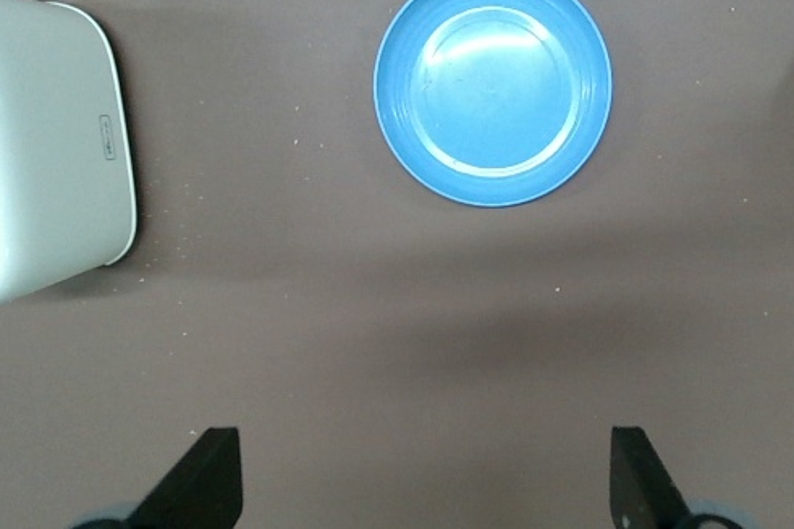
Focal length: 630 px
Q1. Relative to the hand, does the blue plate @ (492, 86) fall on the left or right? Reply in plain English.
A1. With respect to the fingers, the blue plate @ (492, 86) is located on the right.

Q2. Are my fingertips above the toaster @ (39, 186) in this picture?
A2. No.

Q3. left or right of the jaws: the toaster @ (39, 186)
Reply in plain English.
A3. The side of the gripper that the toaster @ (39, 186) is on is the left.

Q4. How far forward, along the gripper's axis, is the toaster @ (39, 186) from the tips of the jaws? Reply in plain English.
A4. In the gripper's forward direction, the gap from the tips to the toaster @ (39, 186) measures 0.282 m.

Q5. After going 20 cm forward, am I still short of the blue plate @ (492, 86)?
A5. yes

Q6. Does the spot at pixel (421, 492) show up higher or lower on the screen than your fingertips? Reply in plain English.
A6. The spot at pixel (421, 492) is lower in the image.

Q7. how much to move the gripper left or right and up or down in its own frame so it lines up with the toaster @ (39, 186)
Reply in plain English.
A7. To line the gripper up with the toaster @ (39, 186) in its own frame, it should move 0.294 m left and 0.049 m up.

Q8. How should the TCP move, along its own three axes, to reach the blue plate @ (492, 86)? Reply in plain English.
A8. In the gripper's own frame, the offset from the fingertips to the blue plate @ (492, 86) is 0.031 m right, 0.129 m up and 0.390 m forward.

